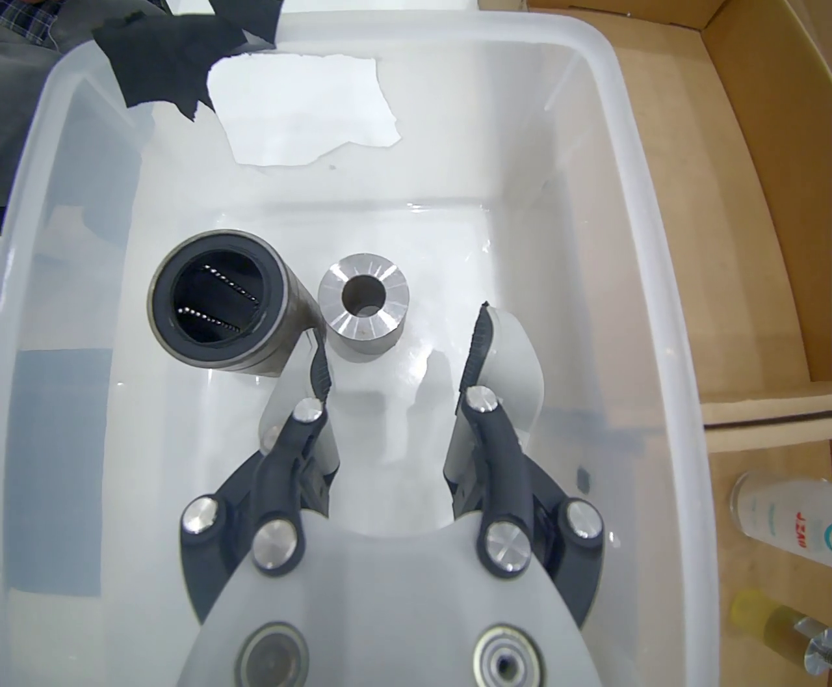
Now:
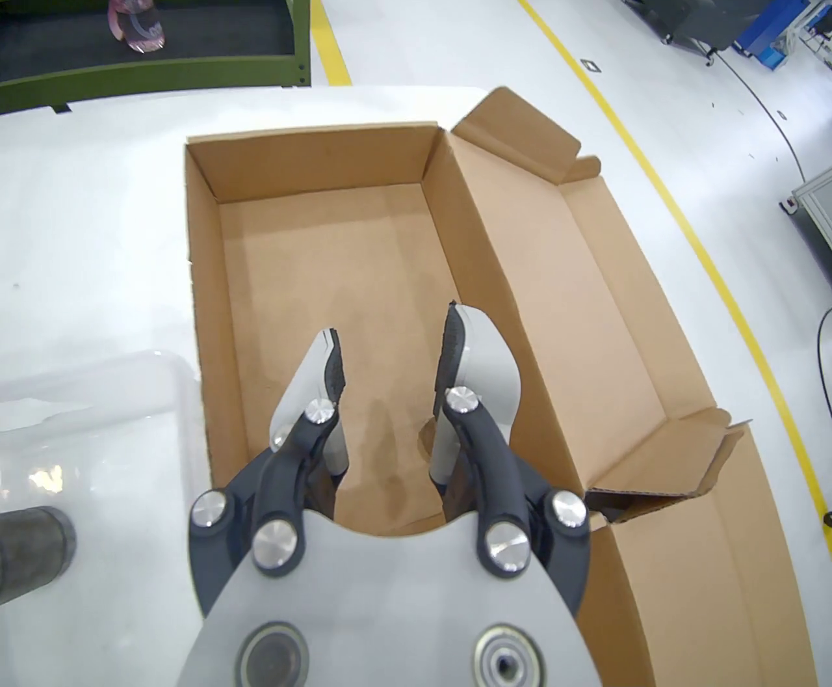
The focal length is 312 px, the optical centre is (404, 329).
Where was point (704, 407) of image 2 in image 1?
out of view
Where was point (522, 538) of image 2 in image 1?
on the gripper
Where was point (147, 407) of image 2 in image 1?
[418, 189]
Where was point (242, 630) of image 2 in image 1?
on the gripper
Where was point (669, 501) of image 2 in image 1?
out of view
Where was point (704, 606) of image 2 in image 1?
out of view
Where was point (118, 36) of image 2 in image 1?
out of view
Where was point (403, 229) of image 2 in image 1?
[687, 73]
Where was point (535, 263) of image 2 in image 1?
out of view
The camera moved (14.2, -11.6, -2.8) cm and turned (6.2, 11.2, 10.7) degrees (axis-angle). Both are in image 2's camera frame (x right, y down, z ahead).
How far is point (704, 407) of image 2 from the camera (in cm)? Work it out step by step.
Match in image 1: out of view, so can't triangulate
Depth ~ 31.4 cm
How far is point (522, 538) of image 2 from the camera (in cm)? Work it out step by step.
Match in image 1: it moves with the camera, so can't triangulate
Depth ~ 5.7 cm
